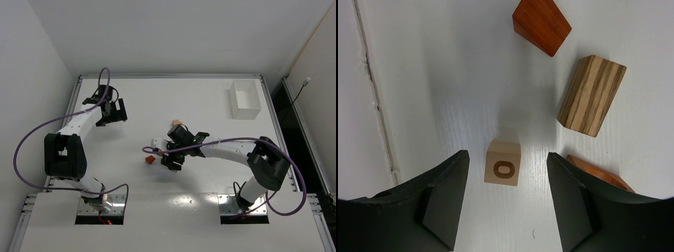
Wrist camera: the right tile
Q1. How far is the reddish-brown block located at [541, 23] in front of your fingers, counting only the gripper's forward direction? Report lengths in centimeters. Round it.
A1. roughly 8 centimeters

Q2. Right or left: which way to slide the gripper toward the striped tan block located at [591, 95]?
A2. right

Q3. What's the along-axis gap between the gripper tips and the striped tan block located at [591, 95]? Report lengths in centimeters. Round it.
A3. roughly 4 centimeters

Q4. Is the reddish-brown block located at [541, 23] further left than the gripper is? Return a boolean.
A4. false

